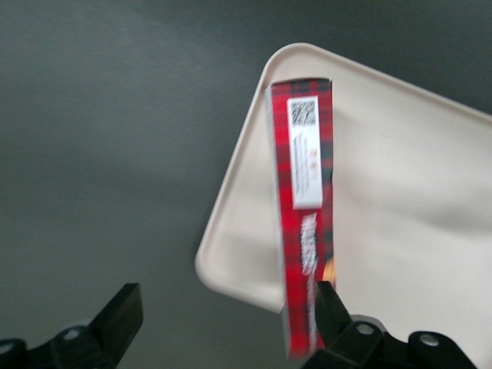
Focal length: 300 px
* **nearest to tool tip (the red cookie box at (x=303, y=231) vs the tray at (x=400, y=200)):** the red cookie box
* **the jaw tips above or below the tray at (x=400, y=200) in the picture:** below
